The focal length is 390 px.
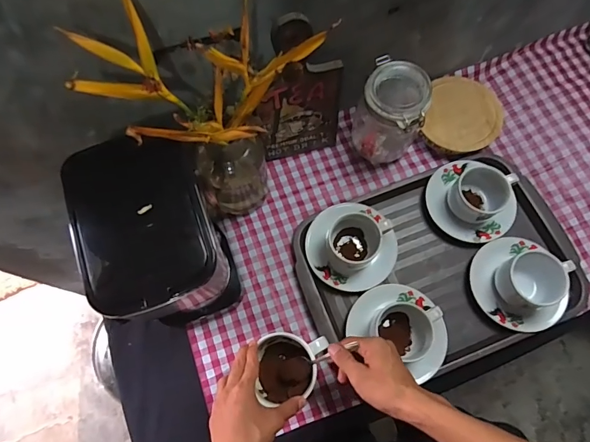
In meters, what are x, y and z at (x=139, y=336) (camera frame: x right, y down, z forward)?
(-0.241, 0.179, 0.598)

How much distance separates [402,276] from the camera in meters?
0.640

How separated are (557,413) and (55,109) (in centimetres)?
147.4

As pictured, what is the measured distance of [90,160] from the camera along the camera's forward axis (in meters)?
0.450

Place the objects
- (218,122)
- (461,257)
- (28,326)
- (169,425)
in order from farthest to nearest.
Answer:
1. (28,326)
2. (461,257)
3. (169,425)
4. (218,122)

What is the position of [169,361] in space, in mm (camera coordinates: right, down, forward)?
(-191, 215, 590)

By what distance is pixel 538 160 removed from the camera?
67.6 cm

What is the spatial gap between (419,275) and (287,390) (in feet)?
0.929

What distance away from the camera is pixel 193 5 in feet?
1.414

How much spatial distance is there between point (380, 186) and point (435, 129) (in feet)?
0.453

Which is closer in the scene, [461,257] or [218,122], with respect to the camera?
[218,122]

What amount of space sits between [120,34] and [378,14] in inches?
13.17

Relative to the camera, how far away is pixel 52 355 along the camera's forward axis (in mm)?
1197

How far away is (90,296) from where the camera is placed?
38.5 cm

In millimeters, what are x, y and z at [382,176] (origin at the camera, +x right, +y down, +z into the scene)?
(156, -79, 692)

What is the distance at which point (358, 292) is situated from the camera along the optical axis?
612mm

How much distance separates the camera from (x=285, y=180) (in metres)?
0.693

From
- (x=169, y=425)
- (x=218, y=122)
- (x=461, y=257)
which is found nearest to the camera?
(x=218, y=122)

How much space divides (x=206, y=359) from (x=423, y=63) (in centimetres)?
58.3

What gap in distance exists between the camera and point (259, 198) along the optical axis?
65.2cm

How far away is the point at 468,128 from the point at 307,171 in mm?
291

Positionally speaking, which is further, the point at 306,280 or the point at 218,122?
the point at 306,280

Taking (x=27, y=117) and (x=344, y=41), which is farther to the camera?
(x=344, y=41)
